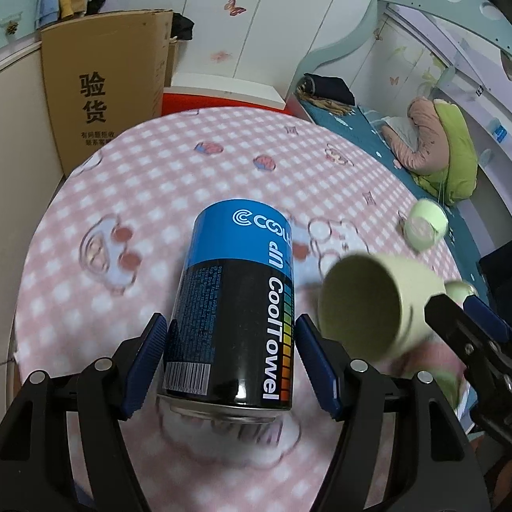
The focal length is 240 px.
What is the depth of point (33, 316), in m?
0.13
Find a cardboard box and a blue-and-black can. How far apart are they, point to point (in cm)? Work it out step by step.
Cardboard box: at (96, 88), depth ≈ 61.9 cm
Blue-and-black can: at (229, 347), depth ≈ 8.9 cm
Difference in the image plane ≈ 79.9 cm
Depth difference = 61.9 - 8.9 = 53.0 cm
Distance = √(difference in the image plane² + depth difference²) = √(79.9² + 53.0²) = 95.9 cm
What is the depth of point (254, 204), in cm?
13.2
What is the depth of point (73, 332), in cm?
13.3
